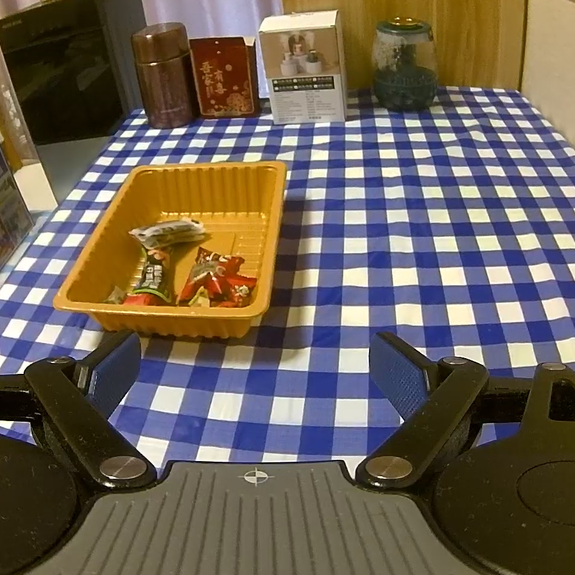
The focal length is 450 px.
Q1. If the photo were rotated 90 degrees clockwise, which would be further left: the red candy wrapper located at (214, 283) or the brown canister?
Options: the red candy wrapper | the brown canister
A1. the red candy wrapper

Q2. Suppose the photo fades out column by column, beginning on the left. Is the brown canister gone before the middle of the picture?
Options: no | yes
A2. yes

